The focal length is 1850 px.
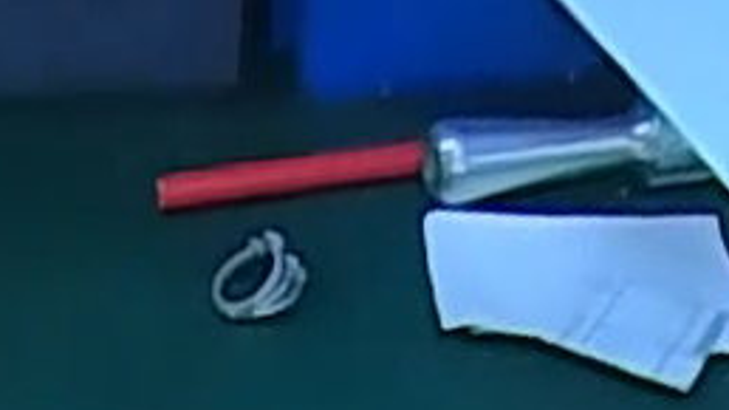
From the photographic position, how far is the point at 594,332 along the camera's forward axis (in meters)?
0.463

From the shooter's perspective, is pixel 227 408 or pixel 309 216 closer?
pixel 227 408

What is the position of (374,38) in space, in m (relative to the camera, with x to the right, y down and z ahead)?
(0.003, -0.047, 0.519)

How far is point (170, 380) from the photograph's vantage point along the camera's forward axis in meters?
0.445

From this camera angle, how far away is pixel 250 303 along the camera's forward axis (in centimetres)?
46.3

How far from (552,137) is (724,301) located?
0.219 feet

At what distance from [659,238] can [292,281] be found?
97mm

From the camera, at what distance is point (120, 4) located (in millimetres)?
537

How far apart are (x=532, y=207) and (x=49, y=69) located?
0.166m

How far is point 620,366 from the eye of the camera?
0.455 m

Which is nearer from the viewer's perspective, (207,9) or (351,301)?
(351,301)

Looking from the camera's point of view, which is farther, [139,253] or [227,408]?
[139,253]

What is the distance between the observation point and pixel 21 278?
19.18 inches

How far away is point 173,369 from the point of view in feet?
1.474

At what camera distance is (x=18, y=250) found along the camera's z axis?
1.636 ft

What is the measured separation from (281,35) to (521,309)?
0.112 metres

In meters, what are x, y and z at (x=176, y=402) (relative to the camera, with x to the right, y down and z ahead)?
(-0.044, 0.047, 0.437)

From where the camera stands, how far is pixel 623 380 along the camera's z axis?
0.452 meters

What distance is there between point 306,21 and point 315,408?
126 millimetres

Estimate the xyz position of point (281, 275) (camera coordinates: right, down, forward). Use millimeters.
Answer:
(-21, 18, 468)
